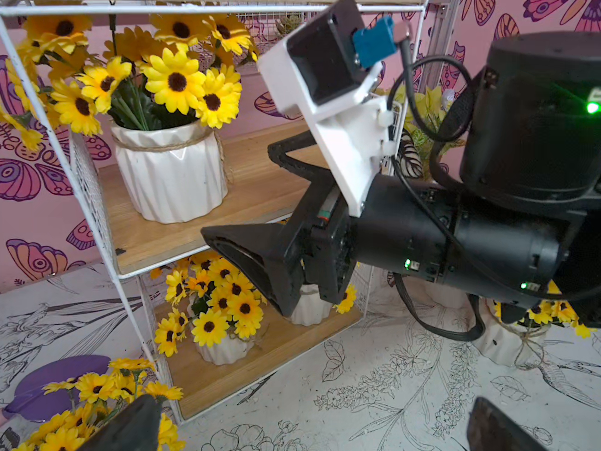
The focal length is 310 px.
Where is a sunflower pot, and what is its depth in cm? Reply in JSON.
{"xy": [170, 161], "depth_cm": 25.2}
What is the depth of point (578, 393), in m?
0.434
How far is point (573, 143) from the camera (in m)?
0.121
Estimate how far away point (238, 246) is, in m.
0.189
